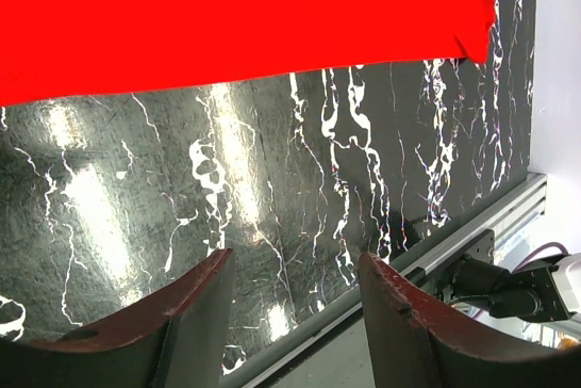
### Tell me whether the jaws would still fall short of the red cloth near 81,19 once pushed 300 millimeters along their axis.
No

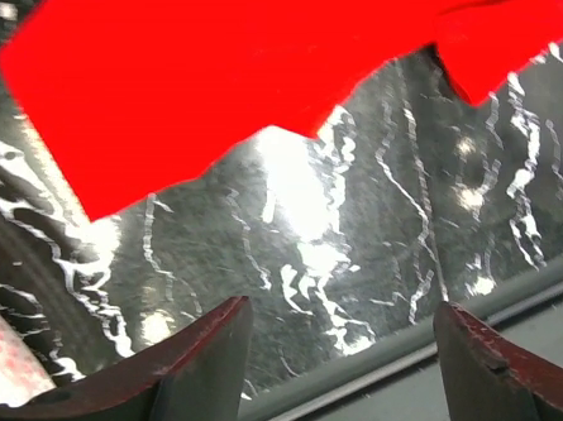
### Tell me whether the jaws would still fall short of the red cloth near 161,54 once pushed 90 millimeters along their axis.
Yes

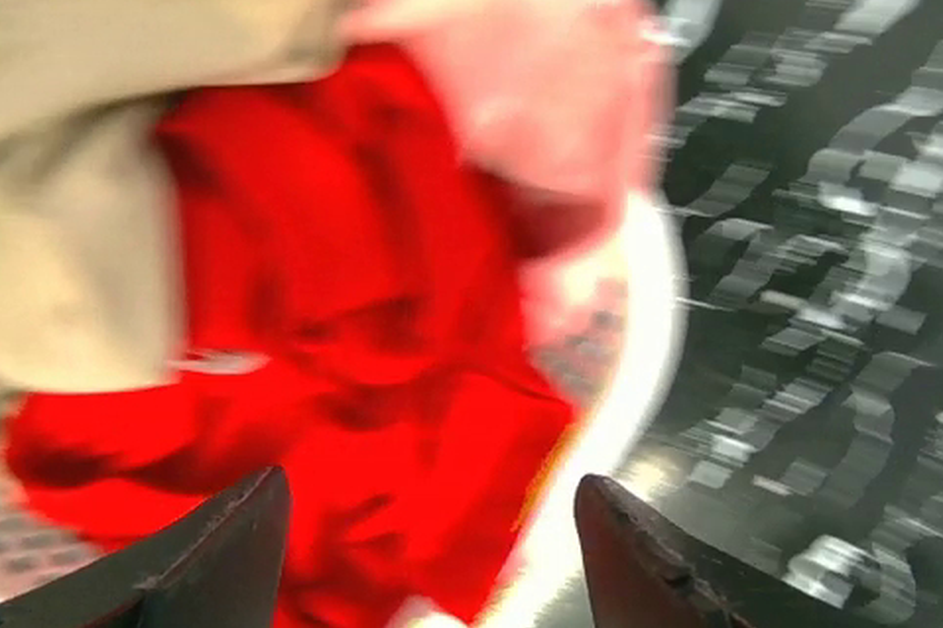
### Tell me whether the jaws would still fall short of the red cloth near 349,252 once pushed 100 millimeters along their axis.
No

